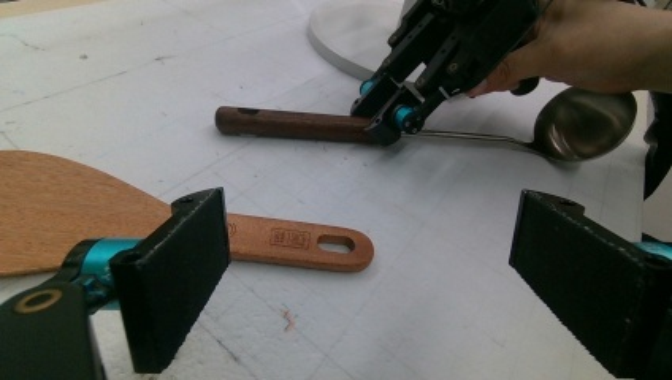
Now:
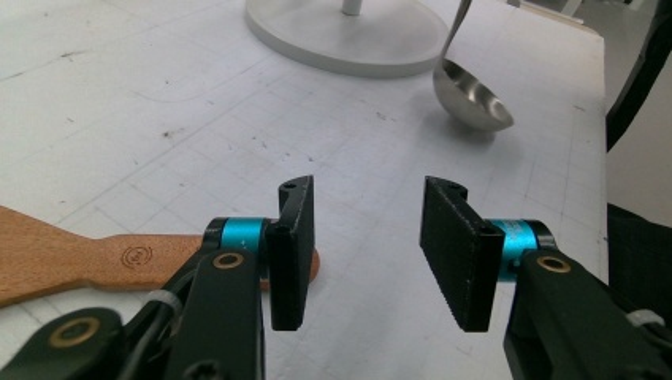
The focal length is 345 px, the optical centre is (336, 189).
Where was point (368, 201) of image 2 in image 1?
[416, 205]
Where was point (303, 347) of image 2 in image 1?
[358, 321]
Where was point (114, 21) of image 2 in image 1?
[196, 31]
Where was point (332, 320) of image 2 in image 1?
[383, 302]
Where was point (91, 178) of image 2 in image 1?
[182, 163]
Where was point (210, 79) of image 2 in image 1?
[277, 88]
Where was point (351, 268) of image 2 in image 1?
[400, 260]
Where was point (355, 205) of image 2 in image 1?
[404, 207]
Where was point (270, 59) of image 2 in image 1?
[329, 73]
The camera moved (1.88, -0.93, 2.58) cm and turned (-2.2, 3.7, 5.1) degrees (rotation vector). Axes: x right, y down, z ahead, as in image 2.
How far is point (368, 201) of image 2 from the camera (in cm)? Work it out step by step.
In image 1: (416, 205)
Lens distortion: small
Corrected for the turn = (416, 205) rotated by (2.2, -3.7, -5.1) degrees = (393, 186)
Parallax in x = 393 − 368 = 25 px
Pixels from centre = 393 − 336 = 57 px
Depth = (focal length × move right − pixels from centre × move ahead) / parallax = (345 × 1.88 − 57 × 2.58) / 25 = (648.6 − 147.06) / 25 = 501.54 / 25 = 20.1 cm
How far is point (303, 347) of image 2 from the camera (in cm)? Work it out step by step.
In image 1: (358, 321)
Lens distortion: small
Corrected for the turn = (358, 321) rotated by (2.2, -3.7, -5.1) degrees = (346, 304)
Parallax in x = 346 − 303 = 43 px
Pixels from centre = 346 − 336 = 10 px
Depth = (focal length × move right − pixels from centre × move ahead) / parallax = (345 × 1.88 − 10 × 2.58) / 43 = (648.6 − 25.8) / 43 = 622.8 / 43 = 14.5 cm
